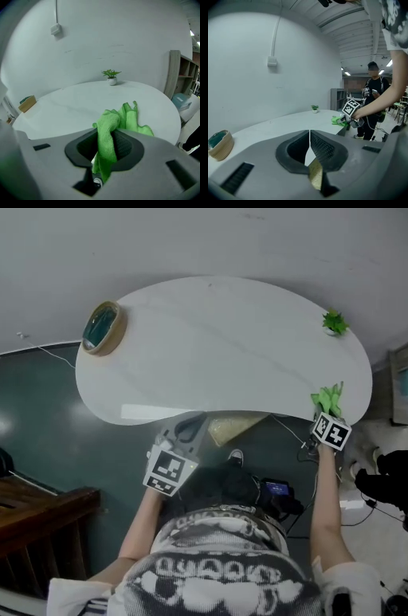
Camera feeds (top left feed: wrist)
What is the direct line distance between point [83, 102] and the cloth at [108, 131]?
Best guess: 19.1 centimetres.
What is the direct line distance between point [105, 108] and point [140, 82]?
Best guess: 54.6 centimetres.
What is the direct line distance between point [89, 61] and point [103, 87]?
Best guess: 29.1 centimetres.
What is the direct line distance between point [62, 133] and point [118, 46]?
Best guess: 61.4 centimetres.
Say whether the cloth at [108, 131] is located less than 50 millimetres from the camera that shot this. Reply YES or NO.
NO
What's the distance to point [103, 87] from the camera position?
The camera is 33.5 centimetres from point [103, 87].
